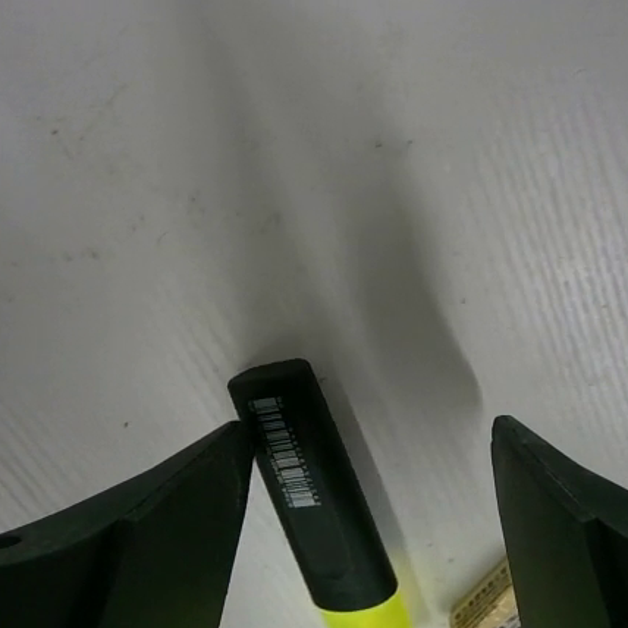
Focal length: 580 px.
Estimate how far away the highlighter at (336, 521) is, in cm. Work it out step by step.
True span ≈ 2.3 cm
Endpoints: (288, 541), (369, 508)
Apparent span = √((369 − 288)² + (541 − 508)²) = 87 px
Distance = focal length × true span ÷ apparent span = 580 × 2.3 ÷ 87 = 15.3 cm
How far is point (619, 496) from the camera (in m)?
0.091
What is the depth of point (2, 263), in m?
0.145
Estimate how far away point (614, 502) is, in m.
0.088
